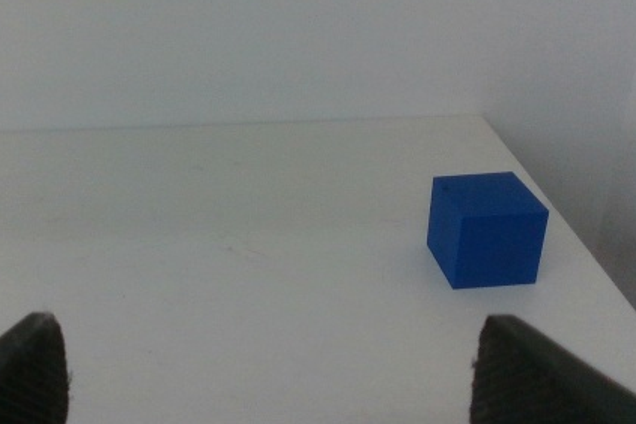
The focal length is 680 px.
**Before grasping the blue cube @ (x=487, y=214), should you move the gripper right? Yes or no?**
Yes.

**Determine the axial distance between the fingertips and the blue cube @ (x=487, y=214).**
Something like 25.0cm.

